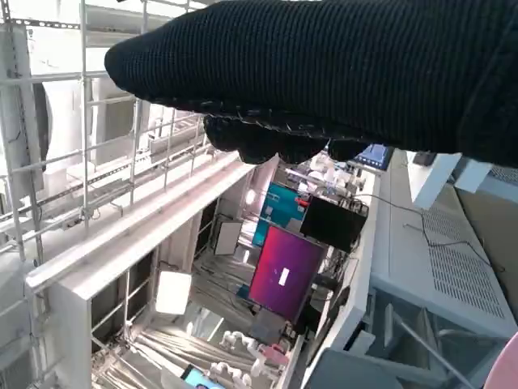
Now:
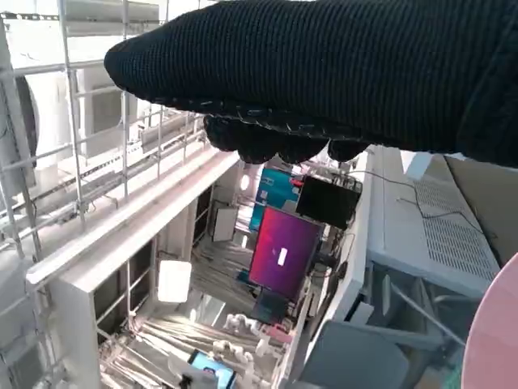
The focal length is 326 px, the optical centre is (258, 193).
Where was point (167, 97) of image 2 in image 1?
on the gripper
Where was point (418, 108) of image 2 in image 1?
on the gripper
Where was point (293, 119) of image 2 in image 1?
on the gripper
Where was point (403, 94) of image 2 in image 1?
on the gripper
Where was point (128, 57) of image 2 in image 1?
on the gripper
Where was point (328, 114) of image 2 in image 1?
on the gripper
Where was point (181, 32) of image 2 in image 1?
on the gripper
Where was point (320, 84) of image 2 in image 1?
on the gripper
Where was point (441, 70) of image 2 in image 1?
on the gripper
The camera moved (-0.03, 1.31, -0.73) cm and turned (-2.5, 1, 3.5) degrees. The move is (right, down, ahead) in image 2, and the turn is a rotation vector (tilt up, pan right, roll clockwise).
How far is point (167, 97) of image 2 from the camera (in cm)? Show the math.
Match in image 1: it moves with the camera, so can't triangulate
Depth ≈ 7.7 cm
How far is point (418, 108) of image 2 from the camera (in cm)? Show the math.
Match in image 1: it moves with the camera, so can't triangulate
Depth ≈ 5.6 cm
